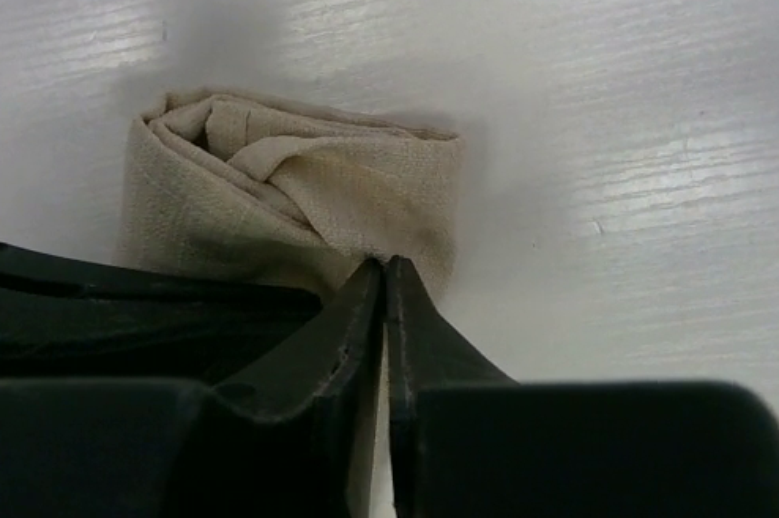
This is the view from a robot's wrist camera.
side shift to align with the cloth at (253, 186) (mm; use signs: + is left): 30
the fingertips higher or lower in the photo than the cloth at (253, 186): lower
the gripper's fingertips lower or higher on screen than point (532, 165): lower
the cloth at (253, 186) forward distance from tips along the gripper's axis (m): 0.012
